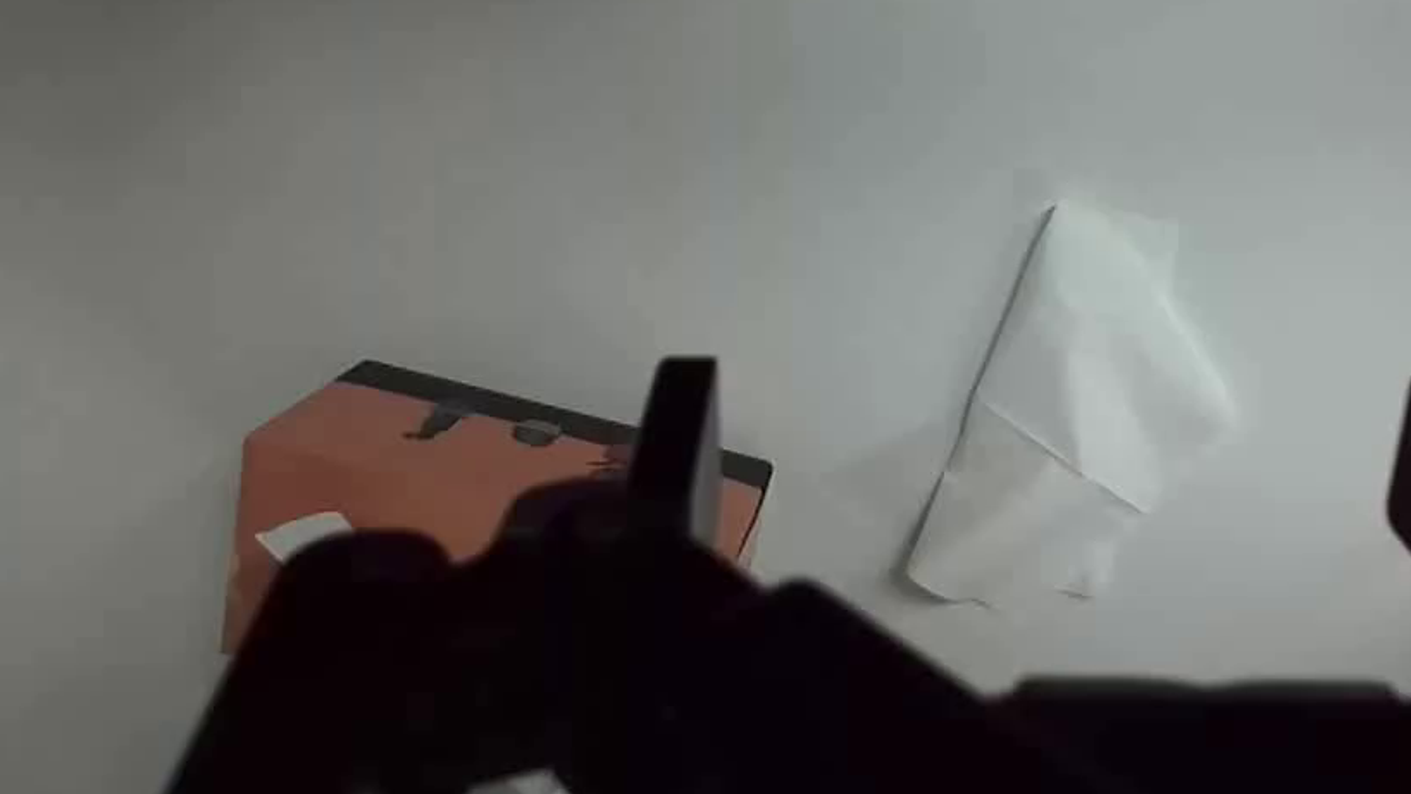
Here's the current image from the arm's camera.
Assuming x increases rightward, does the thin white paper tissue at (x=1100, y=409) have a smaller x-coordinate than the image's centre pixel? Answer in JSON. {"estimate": "no"}
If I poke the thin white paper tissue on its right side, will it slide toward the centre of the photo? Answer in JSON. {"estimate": "yes"}
